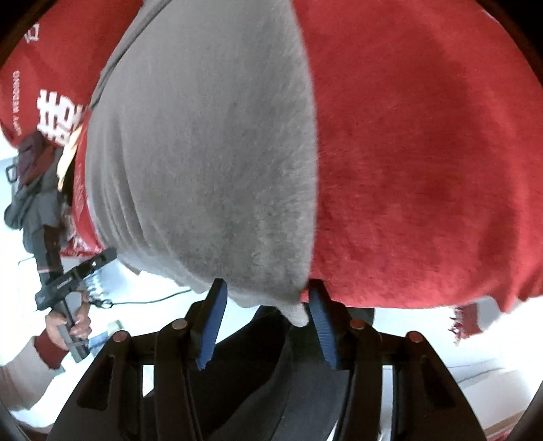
What's the distance from my viewpoint to the surface at x=285, y=296? I need it in inches.
About 5in.
Find the real distance, not the image one, between the surface at x=342, y=361 and the surface at x=194, y=363. I need it in inches.
About 2in.
How much distance separates the camera from the surface at x=330, y=326? I need it in inches.
About 3in.
How far is the surface at x=220, y=304 from me, looking through this camera? I need it in inches.
About 4in.
nearer the camera? the surface at x=342, y=361 or the surface at x=339, y=313
The surface at x=342, y=361.
Give me the depth of the surface at x=332, y=333. I need it in inches.
About 3in.
